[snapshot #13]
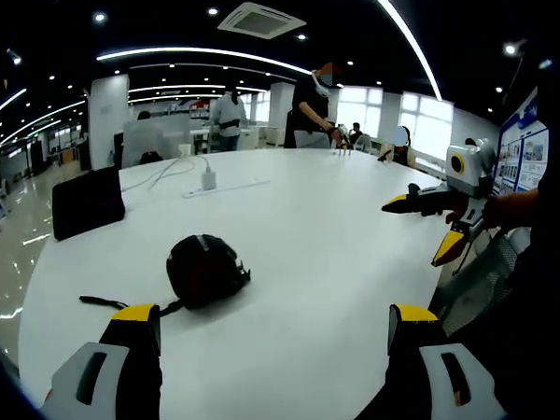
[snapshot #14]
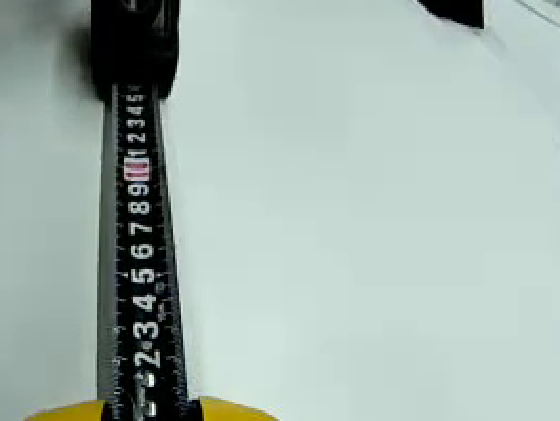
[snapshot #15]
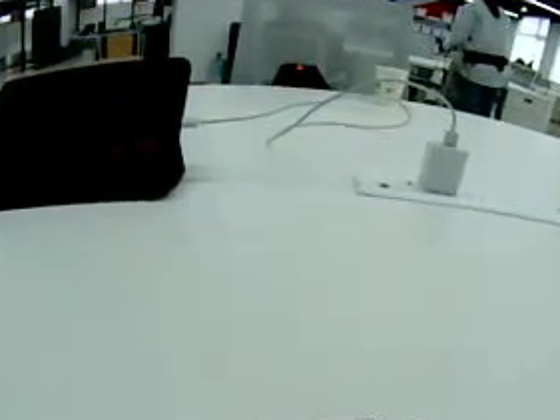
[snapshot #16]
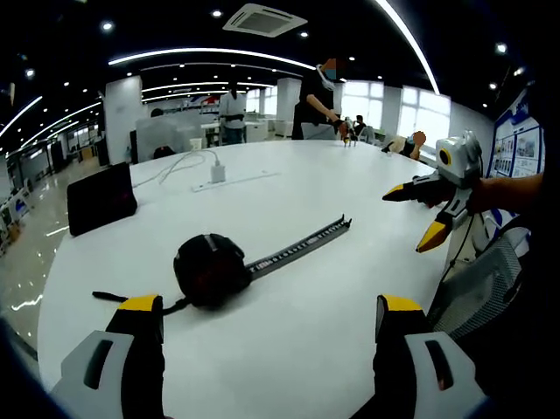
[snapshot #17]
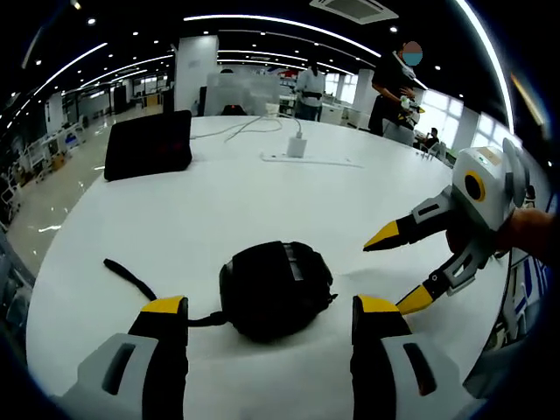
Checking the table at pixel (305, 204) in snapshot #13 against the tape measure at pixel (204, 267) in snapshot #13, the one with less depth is the tape measure.
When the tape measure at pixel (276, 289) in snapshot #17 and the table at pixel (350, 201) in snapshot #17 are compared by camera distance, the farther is the table.
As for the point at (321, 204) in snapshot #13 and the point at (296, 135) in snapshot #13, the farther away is the point at (296, 135) in snapshot #13.
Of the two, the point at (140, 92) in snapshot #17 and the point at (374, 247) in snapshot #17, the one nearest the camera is the point at (374, 247) in snapshot #17.
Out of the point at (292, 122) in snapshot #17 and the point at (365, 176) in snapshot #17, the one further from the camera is the point at (292, 122) in snapshot #17.
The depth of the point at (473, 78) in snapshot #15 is 258.3cm.
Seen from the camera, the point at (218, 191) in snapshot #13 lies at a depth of 57.9cm.
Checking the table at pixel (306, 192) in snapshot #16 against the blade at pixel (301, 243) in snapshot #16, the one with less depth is the blade.
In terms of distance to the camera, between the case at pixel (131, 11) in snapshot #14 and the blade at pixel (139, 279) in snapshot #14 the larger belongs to the case.
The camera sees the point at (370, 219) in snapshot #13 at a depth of 49.5cm.
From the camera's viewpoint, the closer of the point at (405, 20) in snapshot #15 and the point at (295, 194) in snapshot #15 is the point at (295, 194) in snapshot #15.
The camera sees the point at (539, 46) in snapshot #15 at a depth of 537.2cm.
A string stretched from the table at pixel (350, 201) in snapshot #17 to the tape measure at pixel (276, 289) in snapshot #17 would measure 29.4cm.
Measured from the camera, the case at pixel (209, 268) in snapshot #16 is 17.8cm away.
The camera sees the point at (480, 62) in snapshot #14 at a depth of 37.6cm.
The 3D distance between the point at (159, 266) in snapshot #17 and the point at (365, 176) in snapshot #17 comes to 51.3cm.
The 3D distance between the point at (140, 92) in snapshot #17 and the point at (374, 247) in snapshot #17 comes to 609.5cm.
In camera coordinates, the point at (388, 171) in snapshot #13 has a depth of 119.9cm.
